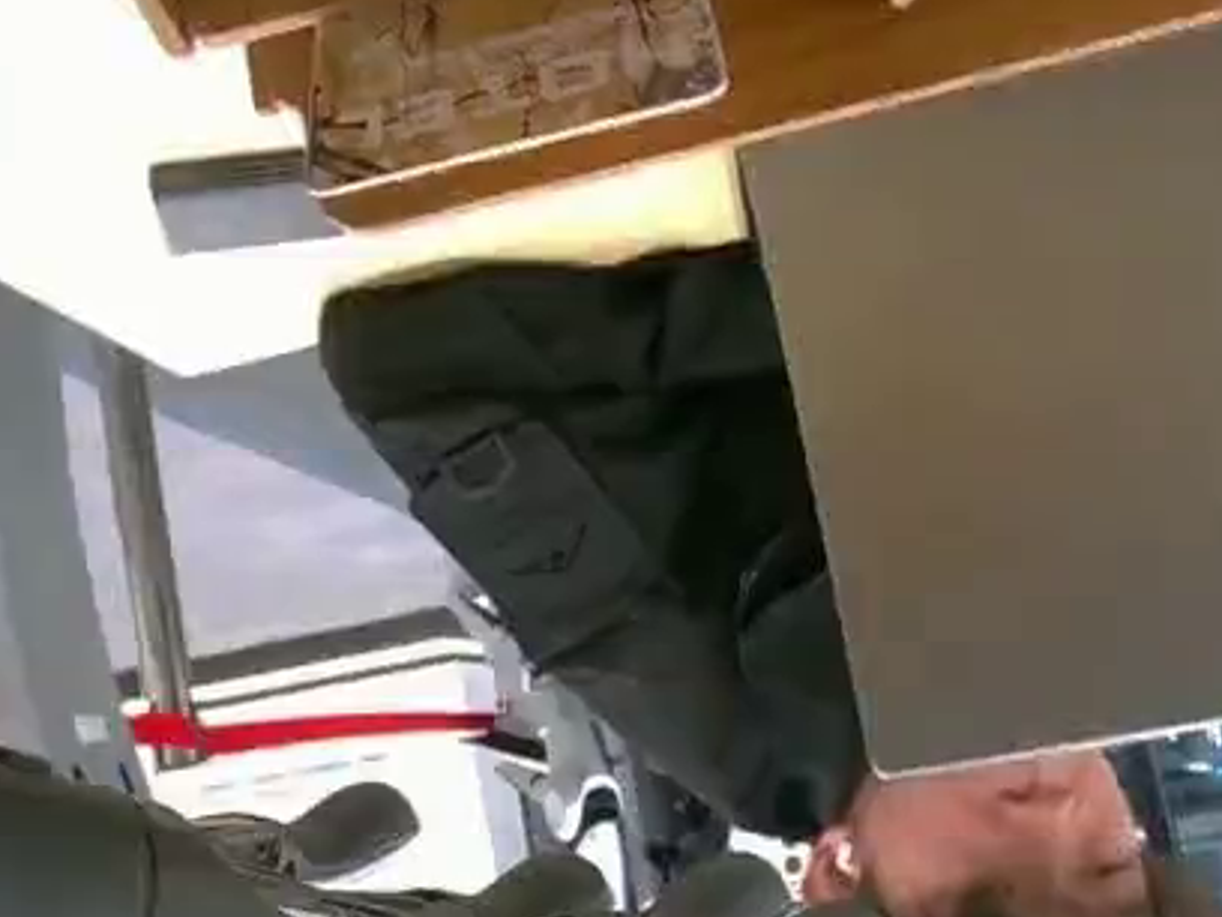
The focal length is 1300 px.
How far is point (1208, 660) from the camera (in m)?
0.34
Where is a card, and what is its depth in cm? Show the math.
Pixel: (510, 52)
Edge pixels: (310, 104), (712, 9)
Span in pixels = √((712 - 310)² + (104 - 9)²) = 413 px
Physical span ≈ 5.5 cm
Distance = focal length × physical span / span in pixels = 1300 × 5.5 / 413 = 17.3 cm
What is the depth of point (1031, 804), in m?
0.64
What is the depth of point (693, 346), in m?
0.64
